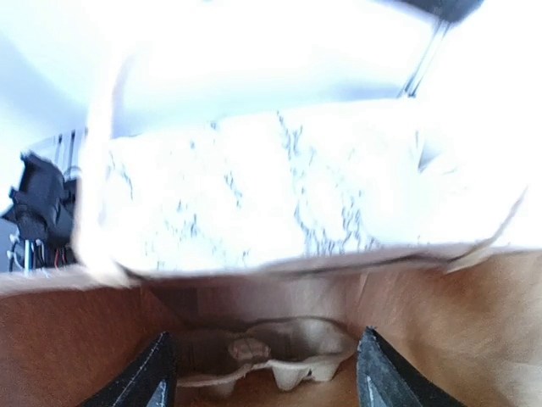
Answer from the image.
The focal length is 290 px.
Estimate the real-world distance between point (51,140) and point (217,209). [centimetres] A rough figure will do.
37
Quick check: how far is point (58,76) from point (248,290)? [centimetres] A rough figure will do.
45
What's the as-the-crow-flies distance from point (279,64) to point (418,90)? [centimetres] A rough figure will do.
38
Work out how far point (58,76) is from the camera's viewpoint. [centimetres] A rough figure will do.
37
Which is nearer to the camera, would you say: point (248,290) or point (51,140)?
point (248,290)
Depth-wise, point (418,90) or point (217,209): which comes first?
point (217,209)
